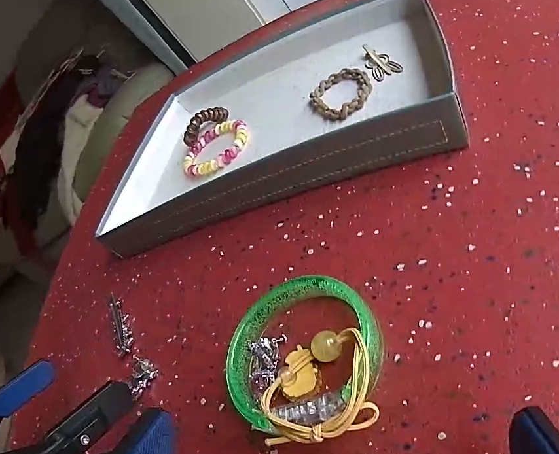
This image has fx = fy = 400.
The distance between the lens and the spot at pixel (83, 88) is 47.8 in.
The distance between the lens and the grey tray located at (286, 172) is 9.2 in.
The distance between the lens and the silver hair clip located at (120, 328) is 10.8 in.
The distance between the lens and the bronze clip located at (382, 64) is 11.3 in.
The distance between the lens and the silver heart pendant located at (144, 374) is 9.0 in.
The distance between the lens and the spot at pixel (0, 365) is 66.8 in.
